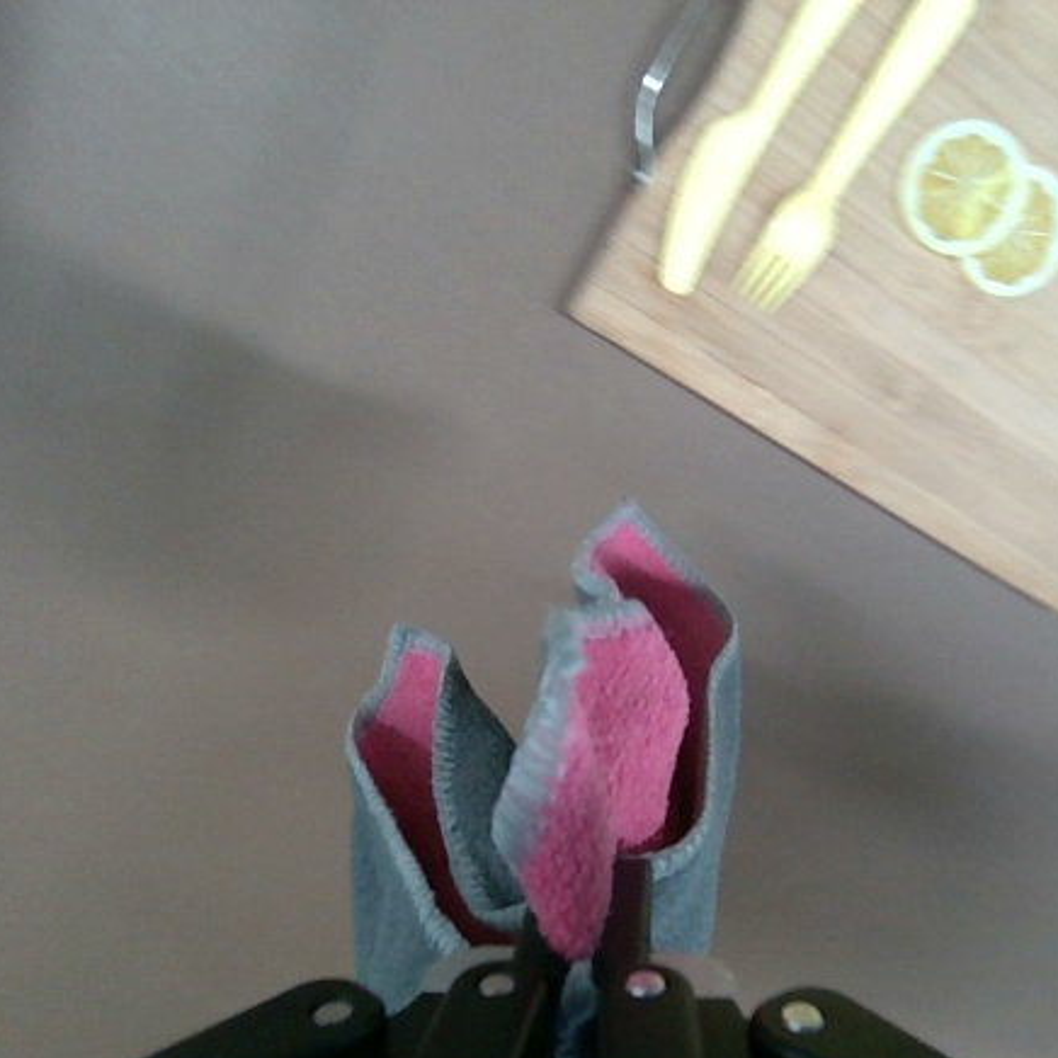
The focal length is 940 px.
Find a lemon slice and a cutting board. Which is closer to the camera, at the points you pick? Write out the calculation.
Lemon slice: at (962, 183), depth ≈ 43.0 cm
Cutting board: at (1037, 425), depth ≈ 48.6 cm
Depths: 43.0 < 48.6
Closer: lemon slice
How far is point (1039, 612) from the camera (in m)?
0.535
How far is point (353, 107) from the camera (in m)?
0.390
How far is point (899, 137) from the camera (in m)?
0.418
